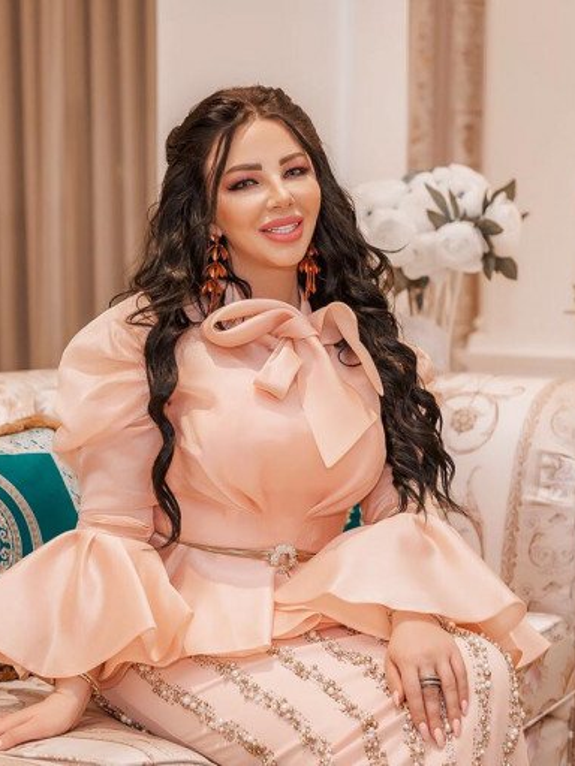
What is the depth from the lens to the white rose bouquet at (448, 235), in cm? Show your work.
Edge pixels: (360, 229), (516, 184)
Physical span across the line of sight ~ 32.8 cm
Span in the image = sqrt((516 - 360)**2 + (229 - 184)**2) = 162 px
Focal length ~ 1340 px
Distance from the camera = focal length * physical span / span in the image = 1340 * 32.8 / 162 = 271.3 cm
